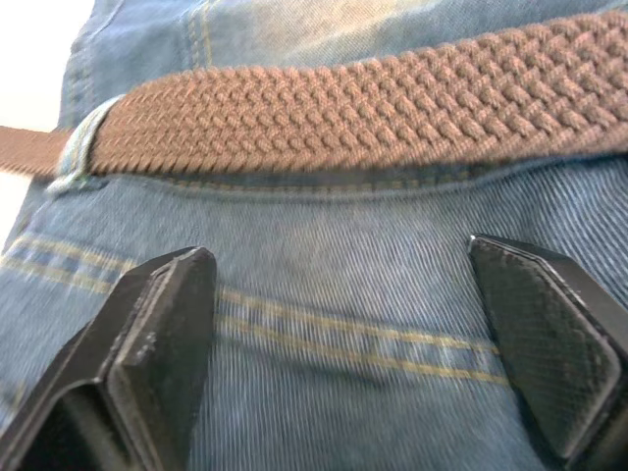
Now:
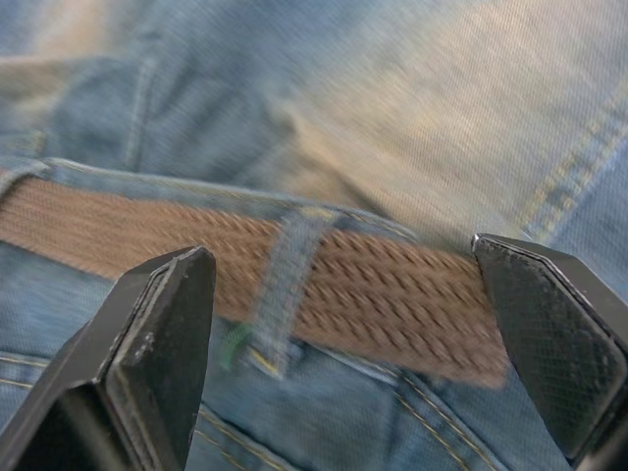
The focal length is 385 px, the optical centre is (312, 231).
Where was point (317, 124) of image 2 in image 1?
out of view
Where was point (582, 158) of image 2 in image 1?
out of view
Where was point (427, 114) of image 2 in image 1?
out of view
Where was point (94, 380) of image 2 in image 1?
on the gripper
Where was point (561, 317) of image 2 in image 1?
on the gripper
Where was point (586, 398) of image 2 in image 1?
on the gripper
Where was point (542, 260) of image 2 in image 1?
on the gripper
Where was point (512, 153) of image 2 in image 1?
out of view
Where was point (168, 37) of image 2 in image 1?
out of view
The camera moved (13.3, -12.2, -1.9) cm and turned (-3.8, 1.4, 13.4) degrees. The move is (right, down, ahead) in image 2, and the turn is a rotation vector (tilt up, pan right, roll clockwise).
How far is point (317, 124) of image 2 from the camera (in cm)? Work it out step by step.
In image 1: out of view, so can't triangulate
Depth ~ 14.2 cm
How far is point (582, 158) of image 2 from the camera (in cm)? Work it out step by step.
In image 1: out of view, so can't triangulate
Depth ~ 11.0 cm
